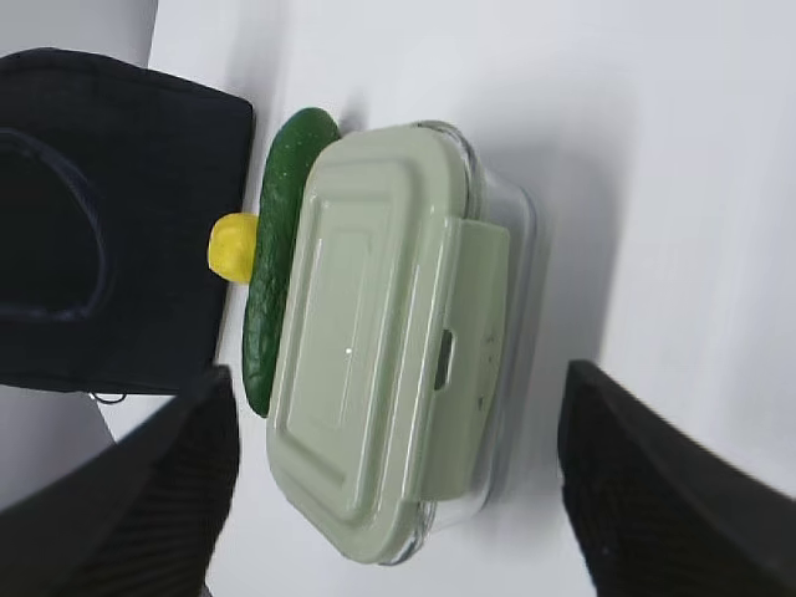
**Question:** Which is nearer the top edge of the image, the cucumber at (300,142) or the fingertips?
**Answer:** the cucumber at (300,142)

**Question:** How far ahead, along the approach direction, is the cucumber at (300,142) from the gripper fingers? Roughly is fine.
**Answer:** 23 cm

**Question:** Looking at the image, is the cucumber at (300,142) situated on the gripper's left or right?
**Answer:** left

